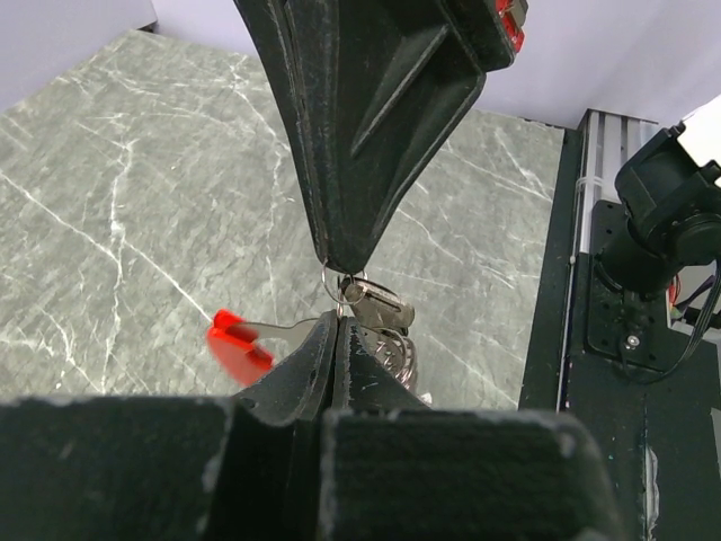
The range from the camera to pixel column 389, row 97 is 131 millimeters.
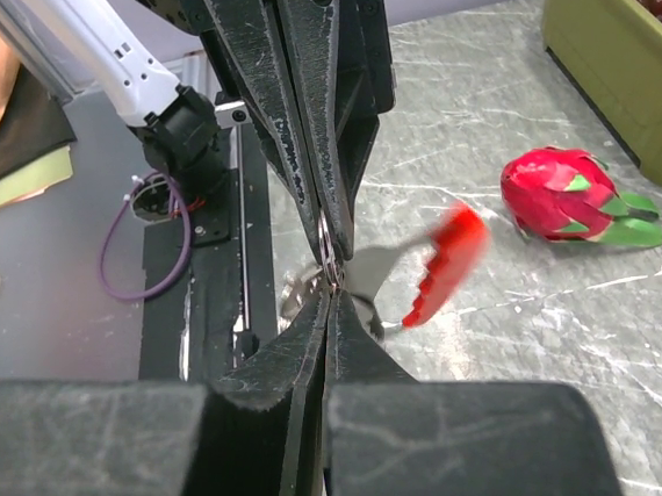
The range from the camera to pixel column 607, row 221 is 446 millimeters.
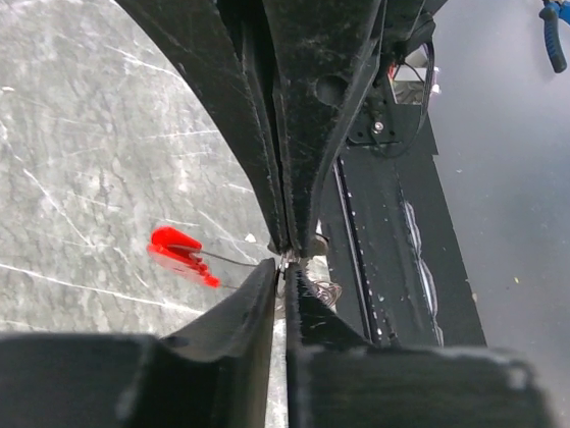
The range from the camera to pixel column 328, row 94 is 89 millimeters.
